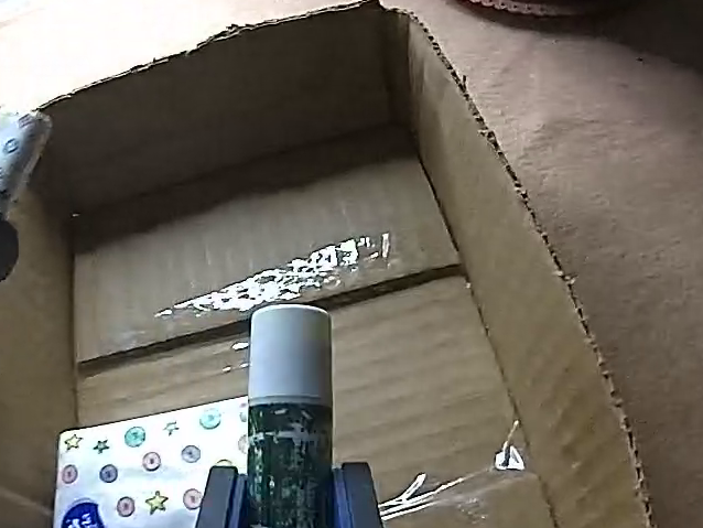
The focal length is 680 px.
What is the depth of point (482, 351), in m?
0.229
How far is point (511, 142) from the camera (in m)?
0.277
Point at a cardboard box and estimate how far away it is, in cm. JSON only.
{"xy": [304, 160], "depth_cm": 28.5}
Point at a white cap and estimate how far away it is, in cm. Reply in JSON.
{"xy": [292, 338], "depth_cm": 12.2}
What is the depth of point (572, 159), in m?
0.266
